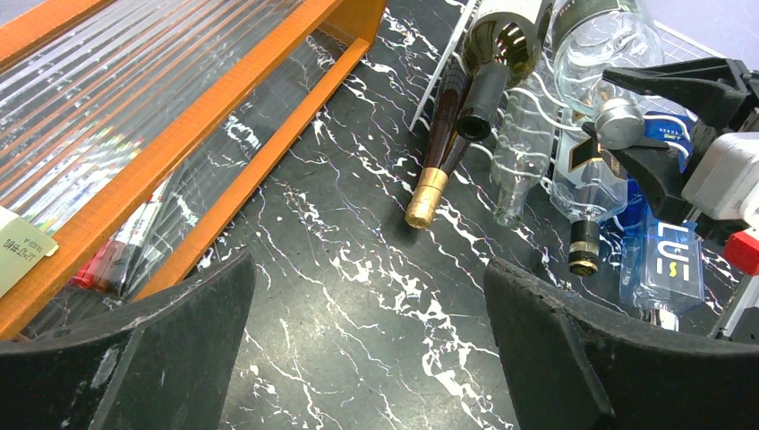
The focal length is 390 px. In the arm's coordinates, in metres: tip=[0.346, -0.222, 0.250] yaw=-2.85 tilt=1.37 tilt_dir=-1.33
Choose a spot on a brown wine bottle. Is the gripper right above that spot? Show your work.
Brown wine bottle: at (447, 147)
Spot straight below the gripper: (305, 355)
Offset right in the picture ~ 0.132 m
Offset up in the picture ~ 0.217 m
Picture right, in the arm's axes = (cos(yaw), sin(yaw)) = (cos(-2.85), sin(-2.85)) = (-0.958, -0.287)
Picture up, in the arm's axes = (-sin(yaw), cos(yaw)) = (0.287, -0.958)
Move = offset right * picture right + offset up * picture up = 0.132 * (-0.958, -0.287) + 0.217 * (0.287, -0.958) = (-0.064, -0.246) m
Target = tip + move = (0.346, -0.222) + (-0.064, -0.246) = (0.282, -0.468) m
Distance to move = sqrt((-0.064)**2 + (-0.246)**2) = 0.254 m
Lined up (within 0.02 m)? 0.254 >= 0.02, so no
